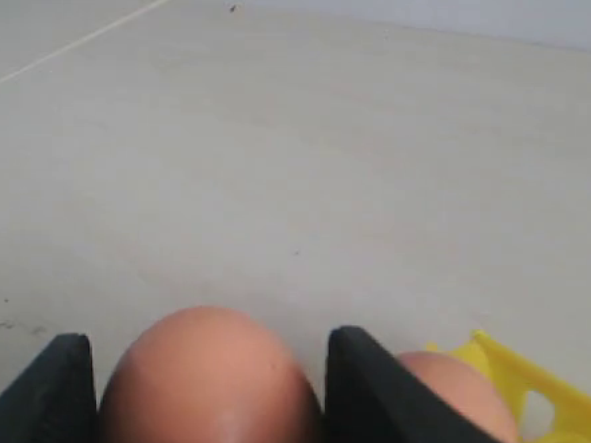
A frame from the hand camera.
nearer jaws the tray at 564,426 vs the brown egg at 214,420: the brown egg
